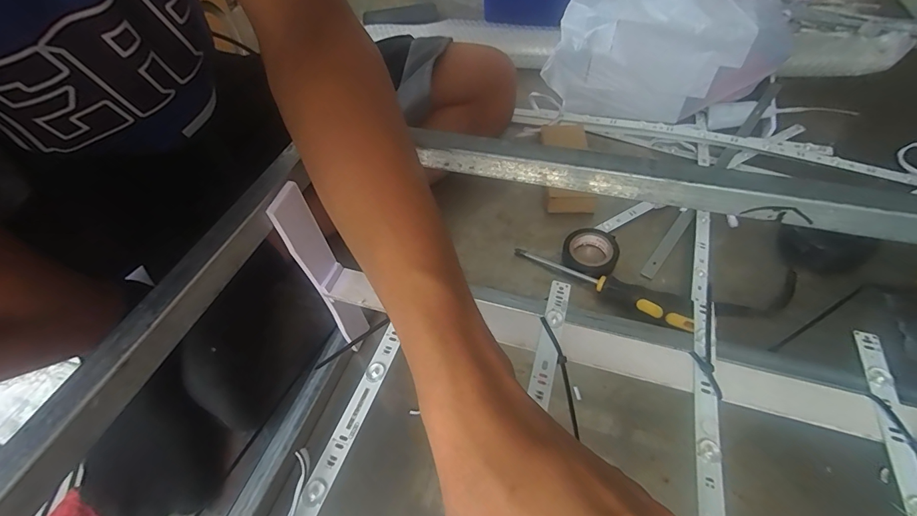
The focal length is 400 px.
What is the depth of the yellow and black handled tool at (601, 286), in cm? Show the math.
Edge pixels: (517, 248), (694, 323)
Real size across the line of sight ≈ 20.1 cm
Size in pixels = √((694 − 517)² + (323 − 248)²) = 192 px
Depth = focal length × real size / size in pixels = 400 × 20.1 / 192 = 41.9 cm
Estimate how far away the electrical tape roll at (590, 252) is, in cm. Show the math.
Edge pixels: (561, 252), (619, 252)
Real size across the line of sight ≈ 6.6 cm
Size in pixels = 619 − 561 = 58 px
Depth = focal length × real size / size in pixels = 400 × 6.6 / 58 = 45.5 cm
